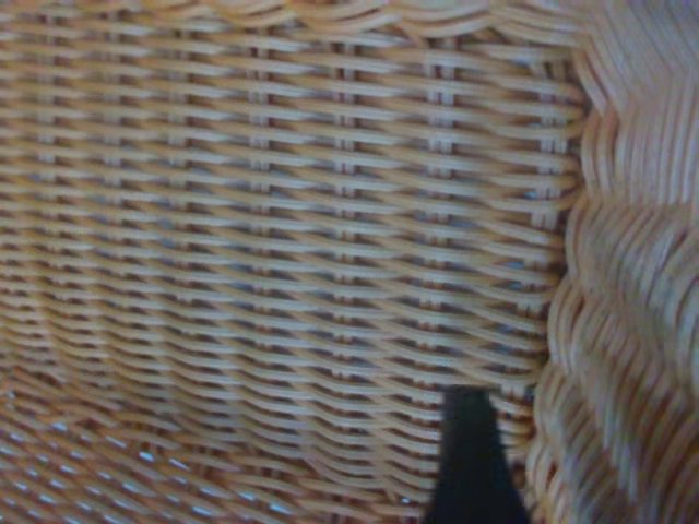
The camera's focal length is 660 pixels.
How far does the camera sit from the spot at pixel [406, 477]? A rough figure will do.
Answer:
205 mm.
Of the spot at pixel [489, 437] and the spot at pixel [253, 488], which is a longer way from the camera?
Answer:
The spot at pixel [253, 488].
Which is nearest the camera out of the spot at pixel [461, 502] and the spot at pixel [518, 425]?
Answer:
The spot at pixel [461, 502].
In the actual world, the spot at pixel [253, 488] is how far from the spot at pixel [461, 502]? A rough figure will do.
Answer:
141 mm.
